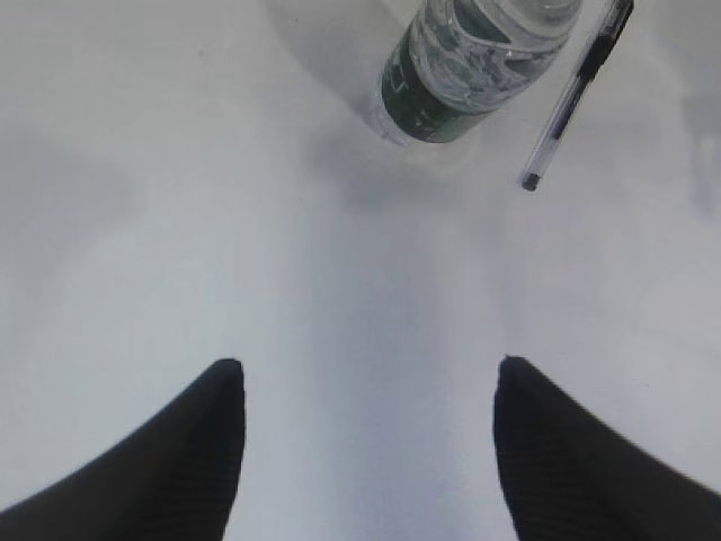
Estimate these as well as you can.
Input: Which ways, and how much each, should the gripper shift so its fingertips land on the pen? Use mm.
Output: I'd say 153 mm right, 71 mm up and 287 mm forward.
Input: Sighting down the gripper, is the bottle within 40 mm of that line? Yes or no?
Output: No.
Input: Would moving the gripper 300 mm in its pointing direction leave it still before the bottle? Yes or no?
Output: No.
